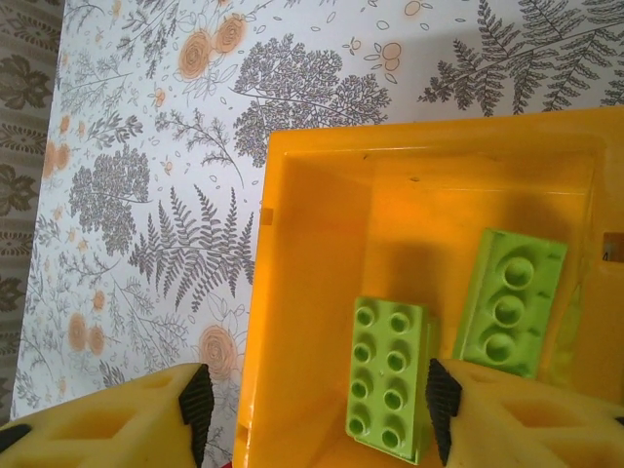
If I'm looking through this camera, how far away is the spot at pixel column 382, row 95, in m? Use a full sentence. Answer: The spot at pixel column 382, row 95 has a depth from the camera of 0.214 meters.
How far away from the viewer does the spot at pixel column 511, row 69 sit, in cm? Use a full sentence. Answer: The distance between the lens and the spot at pixel column 511, row 69 is 17.7 centimeters.
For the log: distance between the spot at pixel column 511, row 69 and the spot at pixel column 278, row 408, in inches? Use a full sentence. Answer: The actual distance between the spot at pixel column 511, row 69 and the spot at pixel column 278, row 408 is close to 7.3 inches.
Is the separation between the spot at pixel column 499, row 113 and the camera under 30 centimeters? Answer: yes
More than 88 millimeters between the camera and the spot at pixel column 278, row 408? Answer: yes
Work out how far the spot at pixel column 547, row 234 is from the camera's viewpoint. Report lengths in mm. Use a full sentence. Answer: Relative to the camera, the spot at pixel column 547, row 234 sits at a depth of 162 millimeters.
